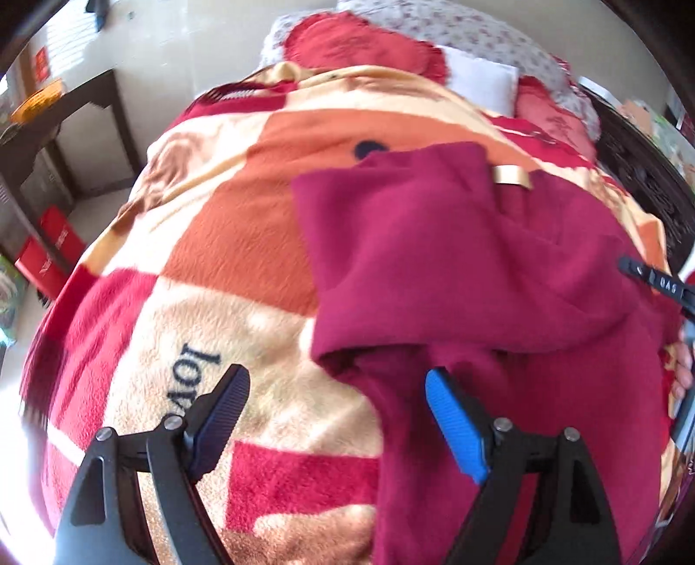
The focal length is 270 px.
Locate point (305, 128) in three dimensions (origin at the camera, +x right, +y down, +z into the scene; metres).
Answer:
(-0.030, -0.164, 0.221)

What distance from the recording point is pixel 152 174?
0.243 meters

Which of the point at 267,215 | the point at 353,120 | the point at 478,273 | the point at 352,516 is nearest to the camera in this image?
the point at 352,516

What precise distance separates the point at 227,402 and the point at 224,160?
21.9 centimetres

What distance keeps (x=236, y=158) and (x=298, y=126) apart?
0.228ft

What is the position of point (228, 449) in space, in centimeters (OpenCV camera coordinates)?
(-5.5, 7.8, 11.2)

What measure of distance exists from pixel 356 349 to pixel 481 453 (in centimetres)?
8.1

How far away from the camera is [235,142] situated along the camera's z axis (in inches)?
8.71

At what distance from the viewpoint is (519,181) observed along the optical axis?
0.625ft

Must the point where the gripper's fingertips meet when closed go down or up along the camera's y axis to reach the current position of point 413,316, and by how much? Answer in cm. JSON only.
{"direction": "up", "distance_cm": 2.6}

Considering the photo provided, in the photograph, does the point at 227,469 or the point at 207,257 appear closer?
the point at 227,469

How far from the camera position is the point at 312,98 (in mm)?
276

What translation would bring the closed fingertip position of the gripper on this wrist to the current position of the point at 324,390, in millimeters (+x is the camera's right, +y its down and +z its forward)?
(-6, 15, 4)

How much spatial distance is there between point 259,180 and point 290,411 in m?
0.173

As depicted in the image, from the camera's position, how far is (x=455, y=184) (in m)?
0.179

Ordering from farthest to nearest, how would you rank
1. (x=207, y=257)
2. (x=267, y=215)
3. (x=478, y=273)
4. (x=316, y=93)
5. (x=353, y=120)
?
(x=316, y=93)
(x=353, y=120)
(x=267, y=215)
(x=207, y=257)
(x=478, y=273)

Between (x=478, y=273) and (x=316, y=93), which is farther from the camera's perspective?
(x=316, y=93)

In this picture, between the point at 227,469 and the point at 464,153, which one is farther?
the point at 464,153

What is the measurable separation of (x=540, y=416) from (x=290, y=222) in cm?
21.0

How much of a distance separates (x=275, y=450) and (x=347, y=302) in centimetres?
8.3

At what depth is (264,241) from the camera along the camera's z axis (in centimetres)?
16.7

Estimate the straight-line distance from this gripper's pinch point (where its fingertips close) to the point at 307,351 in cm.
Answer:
2.1

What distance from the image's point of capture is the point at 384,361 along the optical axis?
128 millimetres

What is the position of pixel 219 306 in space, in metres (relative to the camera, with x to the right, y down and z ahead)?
(-0.068, 0.005, 0.145)

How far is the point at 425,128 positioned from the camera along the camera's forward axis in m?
0.225

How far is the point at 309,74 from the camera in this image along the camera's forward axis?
1.089ft

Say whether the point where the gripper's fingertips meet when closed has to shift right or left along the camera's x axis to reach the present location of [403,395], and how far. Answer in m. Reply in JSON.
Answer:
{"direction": "right", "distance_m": 0.033}
